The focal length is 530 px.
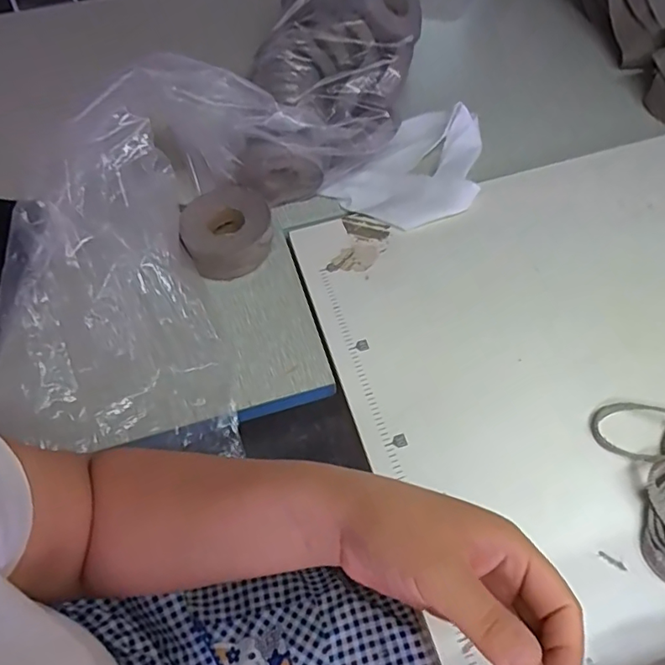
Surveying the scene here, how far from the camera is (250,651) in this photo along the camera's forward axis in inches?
16.88

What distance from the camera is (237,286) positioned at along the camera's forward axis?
0.549 metres

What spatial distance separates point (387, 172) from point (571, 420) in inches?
13.67

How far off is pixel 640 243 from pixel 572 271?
8.1cm

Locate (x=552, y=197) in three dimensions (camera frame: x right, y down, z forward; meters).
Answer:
(0.243, -0.149, 0.581)

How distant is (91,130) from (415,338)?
341 millimetres

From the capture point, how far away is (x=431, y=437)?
44.8 centimetres

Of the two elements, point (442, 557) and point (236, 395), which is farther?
point (236, 395)

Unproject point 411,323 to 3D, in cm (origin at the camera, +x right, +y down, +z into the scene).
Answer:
(7.6, -0.9, 51.0)

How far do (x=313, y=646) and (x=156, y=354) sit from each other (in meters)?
0.278

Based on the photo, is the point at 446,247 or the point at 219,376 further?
the point at 446,247

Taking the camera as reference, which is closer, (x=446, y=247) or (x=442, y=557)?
(x=442, y=557)

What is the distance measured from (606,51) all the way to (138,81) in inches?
25.17

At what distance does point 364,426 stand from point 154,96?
0.365 metres

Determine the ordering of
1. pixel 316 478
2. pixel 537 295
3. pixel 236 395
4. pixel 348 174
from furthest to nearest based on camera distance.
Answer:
1. pixel 348 174
2. pixel 537 295
3. pixel 236 395
4. pixel 316 478

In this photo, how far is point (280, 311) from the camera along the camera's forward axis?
20.81 inches

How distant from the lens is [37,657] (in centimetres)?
24.4

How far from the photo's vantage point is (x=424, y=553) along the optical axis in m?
0.247

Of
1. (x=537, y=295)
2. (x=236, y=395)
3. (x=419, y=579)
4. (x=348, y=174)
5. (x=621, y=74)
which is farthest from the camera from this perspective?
(x=621, y=74)

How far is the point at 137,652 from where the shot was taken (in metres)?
0.416

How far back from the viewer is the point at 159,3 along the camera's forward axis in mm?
914

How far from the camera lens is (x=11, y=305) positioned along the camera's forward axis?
47.0 centimetres

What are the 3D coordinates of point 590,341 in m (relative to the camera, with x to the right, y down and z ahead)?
(0.245, 0.008, 0.499)
